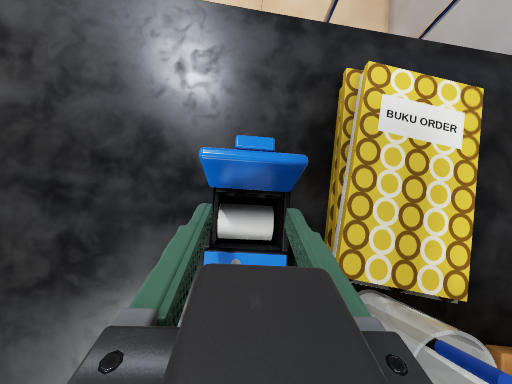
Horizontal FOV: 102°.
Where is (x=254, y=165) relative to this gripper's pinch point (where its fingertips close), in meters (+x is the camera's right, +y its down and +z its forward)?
(0.004, -0.039, -0.011)

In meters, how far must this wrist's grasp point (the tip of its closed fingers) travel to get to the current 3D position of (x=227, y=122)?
0.15

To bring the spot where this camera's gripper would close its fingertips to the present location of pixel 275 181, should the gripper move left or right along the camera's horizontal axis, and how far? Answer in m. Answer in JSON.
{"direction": "right", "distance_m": 0.023}

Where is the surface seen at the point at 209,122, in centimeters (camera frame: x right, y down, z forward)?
(-5.9, -8.8, 26.1)

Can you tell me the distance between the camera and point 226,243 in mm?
236

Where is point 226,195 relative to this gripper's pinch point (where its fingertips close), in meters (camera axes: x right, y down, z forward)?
(-0.029, -0.015, 0.076)

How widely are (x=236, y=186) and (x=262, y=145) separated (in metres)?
0.06

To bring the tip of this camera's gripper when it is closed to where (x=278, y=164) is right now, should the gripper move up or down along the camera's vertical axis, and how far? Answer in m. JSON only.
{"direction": "up", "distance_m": 0.039}

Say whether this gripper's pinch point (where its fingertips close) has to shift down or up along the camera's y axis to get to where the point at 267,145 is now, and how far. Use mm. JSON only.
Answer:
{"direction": "up", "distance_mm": 54}

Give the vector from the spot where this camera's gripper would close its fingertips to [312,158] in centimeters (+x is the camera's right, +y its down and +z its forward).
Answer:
(7.8, -6.2, 9.7)

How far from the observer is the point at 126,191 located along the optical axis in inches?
9.67

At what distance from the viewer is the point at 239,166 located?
159 mm

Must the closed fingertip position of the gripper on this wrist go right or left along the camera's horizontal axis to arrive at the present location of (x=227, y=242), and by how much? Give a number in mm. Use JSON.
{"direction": "left", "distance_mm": 28}

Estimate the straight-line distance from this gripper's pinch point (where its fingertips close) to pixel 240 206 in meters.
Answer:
0.05

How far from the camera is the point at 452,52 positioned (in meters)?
0.29

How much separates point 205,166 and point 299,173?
0.245 ft

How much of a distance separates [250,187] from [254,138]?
5.5cm

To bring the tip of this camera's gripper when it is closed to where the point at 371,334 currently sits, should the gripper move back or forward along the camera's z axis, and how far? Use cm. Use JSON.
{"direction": "back", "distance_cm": 11.0}

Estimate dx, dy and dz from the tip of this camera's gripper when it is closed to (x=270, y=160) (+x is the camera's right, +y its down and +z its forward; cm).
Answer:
(1.6, -4.2, -1.6)

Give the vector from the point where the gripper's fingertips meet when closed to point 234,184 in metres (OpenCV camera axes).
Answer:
(-0.015, -0.026, 0.024)
